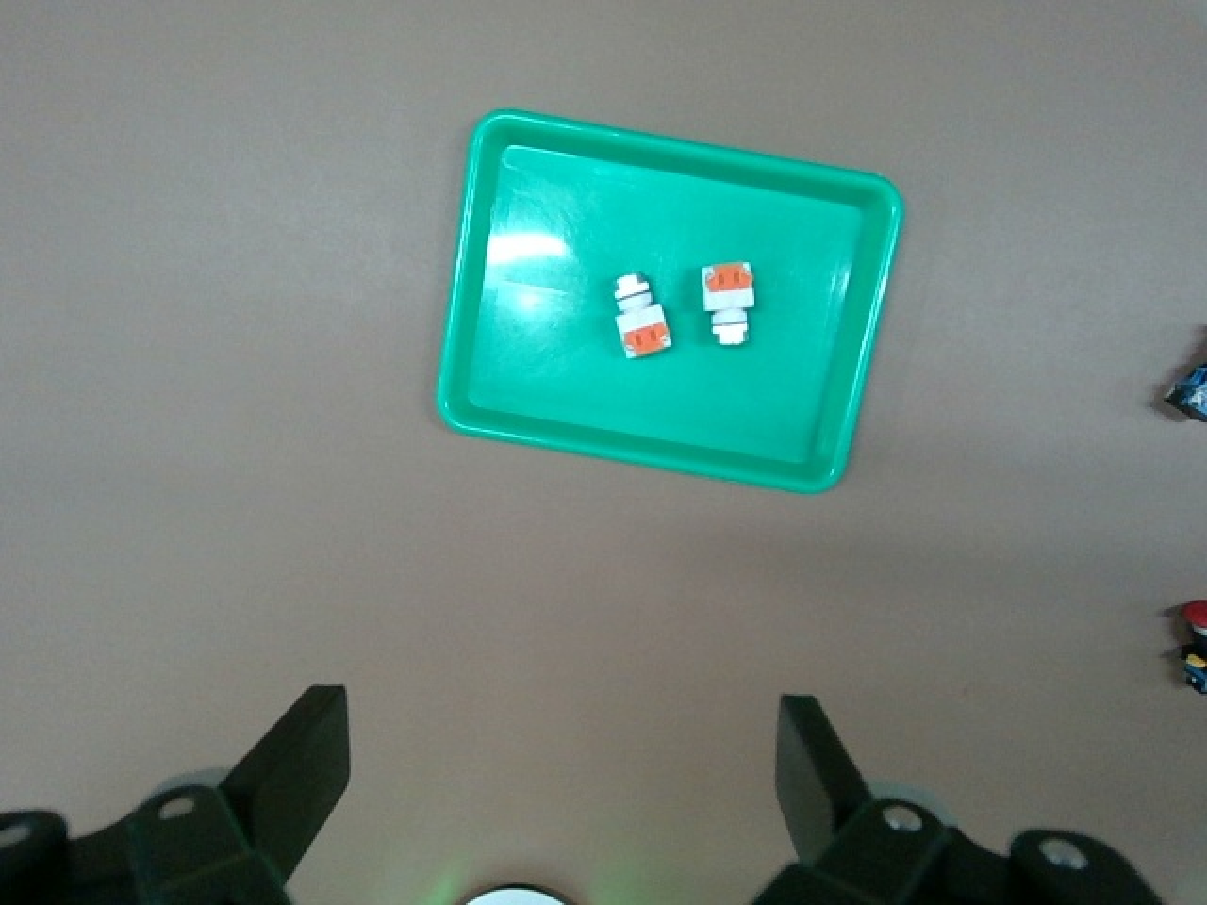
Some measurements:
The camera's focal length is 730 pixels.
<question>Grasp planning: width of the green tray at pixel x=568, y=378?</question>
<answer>13 in</answer>
